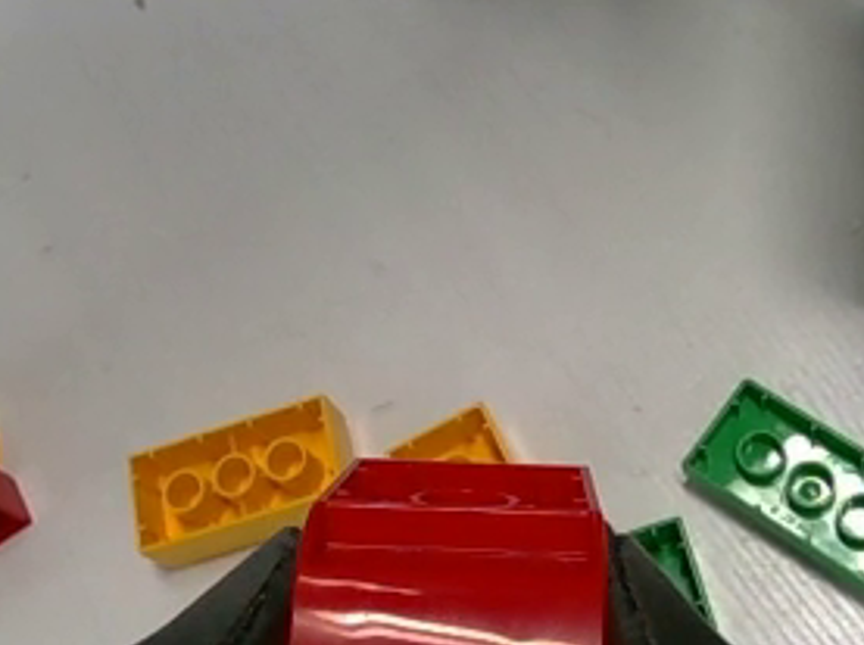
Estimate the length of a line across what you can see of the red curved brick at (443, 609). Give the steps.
Actual size: about 3.2 cm
Opposite edges: (289, 604), (610, 616)
Size in pixels = sqrt((610 - 289)^2 + (616 - 604)^2) = 321 px
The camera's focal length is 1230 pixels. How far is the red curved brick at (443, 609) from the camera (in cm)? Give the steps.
Distance = focal length * actual size / size in pixels = 1230 * 3.2 / 321 = 12.3 cm
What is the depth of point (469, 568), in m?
0.12
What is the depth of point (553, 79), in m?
0.41
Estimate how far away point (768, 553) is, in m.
0.34
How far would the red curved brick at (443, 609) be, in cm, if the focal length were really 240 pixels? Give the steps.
Distance = focal length * actual size / size in pixels = 240 * 3.2 / 321 = 2.4 cm
